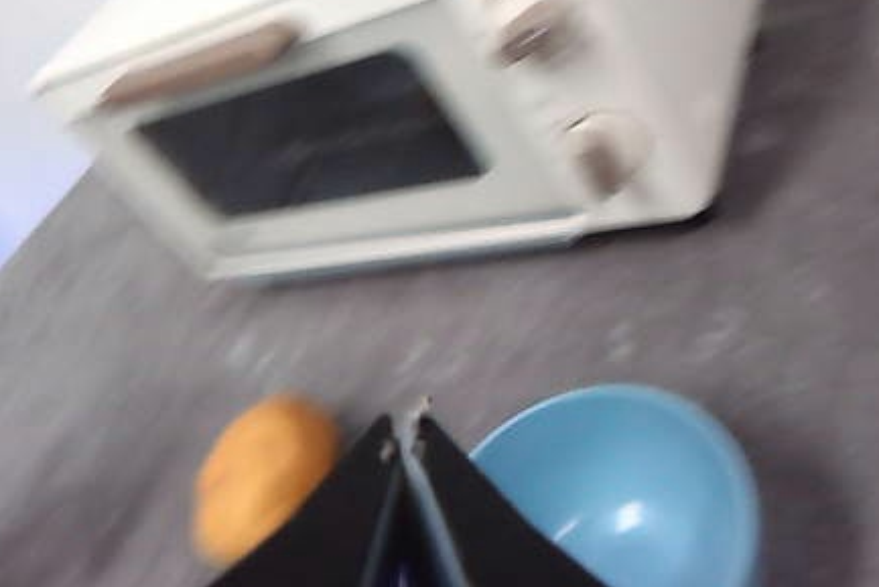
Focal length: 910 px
- move to the potato in tool frame (millimeters; positive means left and down and forward): +66, +181, +254
- fingertips → the bowl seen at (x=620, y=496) (millimeters): 261
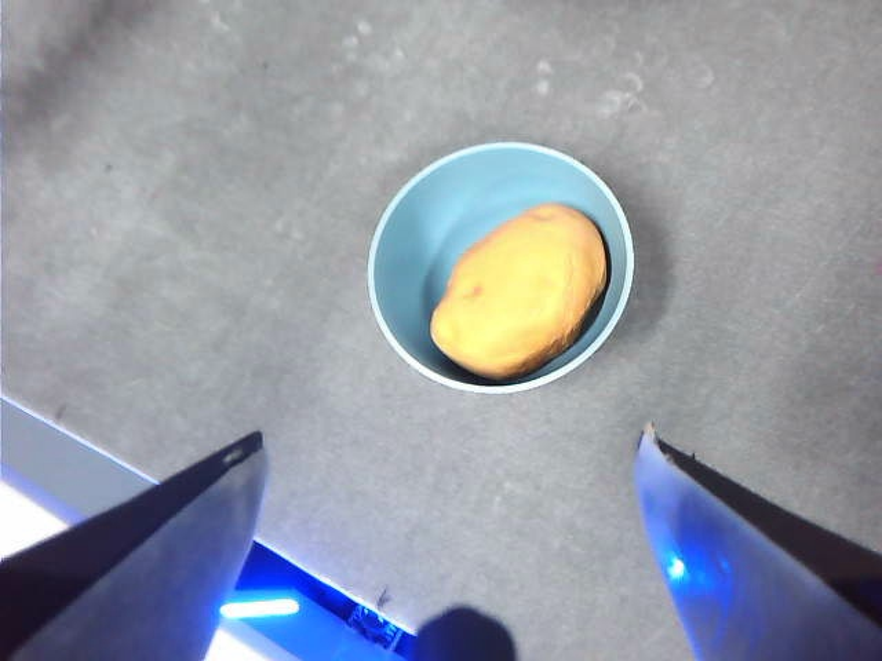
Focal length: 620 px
- fingertips → the orange-tan potato (millimeters): 151
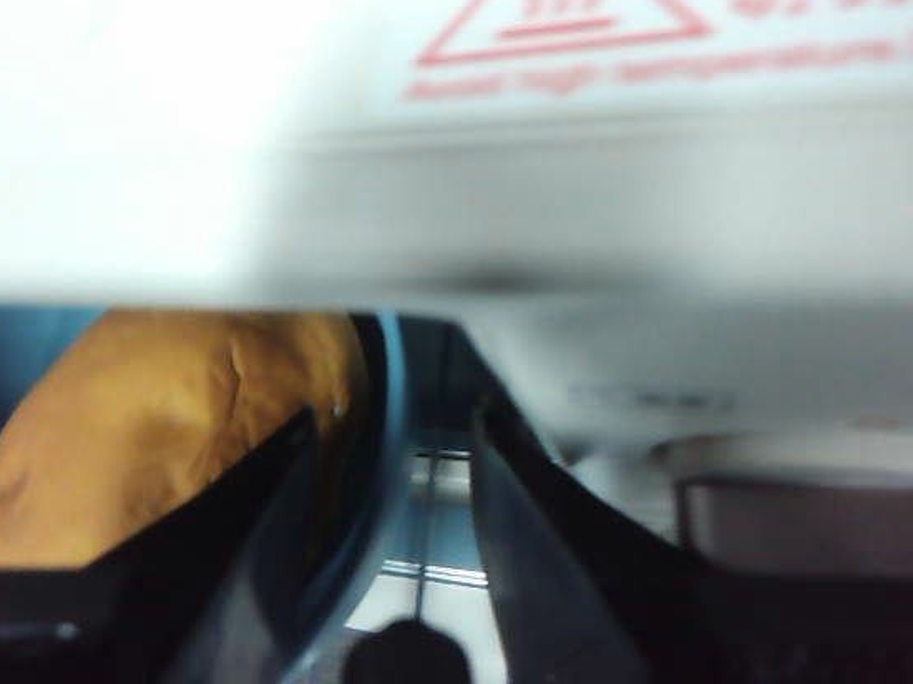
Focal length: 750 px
- fingertips → the potato seen at (x=168, y=437) (millimeters): 39
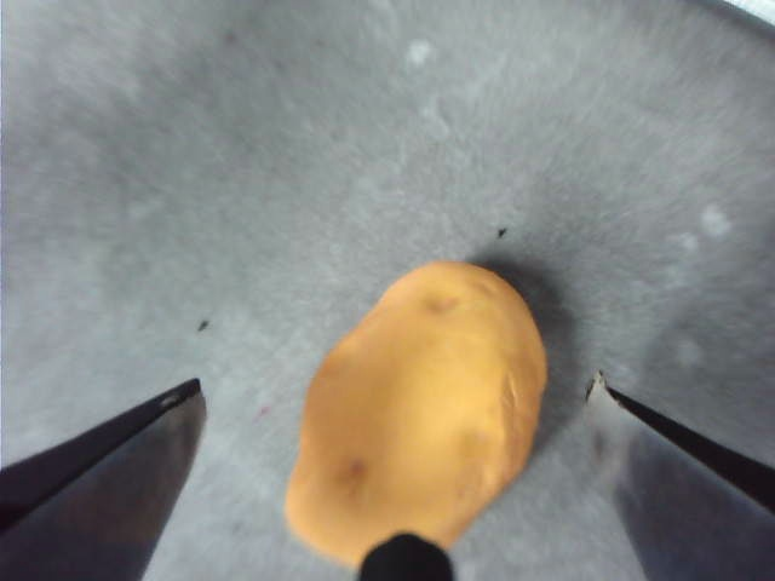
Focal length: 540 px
- fingertips → the potato (millimeters): 9
